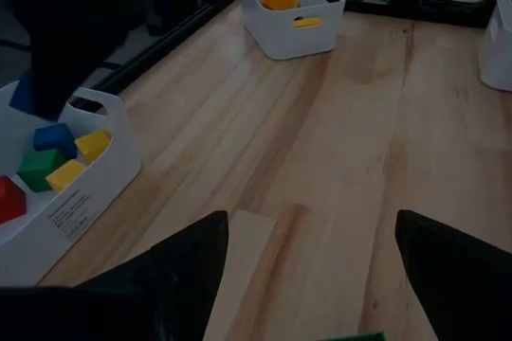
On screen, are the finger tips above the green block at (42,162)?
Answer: no
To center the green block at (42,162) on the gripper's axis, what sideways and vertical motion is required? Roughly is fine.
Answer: left: 0.25 meters and down: 0.04 meters
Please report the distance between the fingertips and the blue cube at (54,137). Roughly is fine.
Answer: 0.34 meters
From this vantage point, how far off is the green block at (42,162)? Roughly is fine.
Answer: 0.30 meters
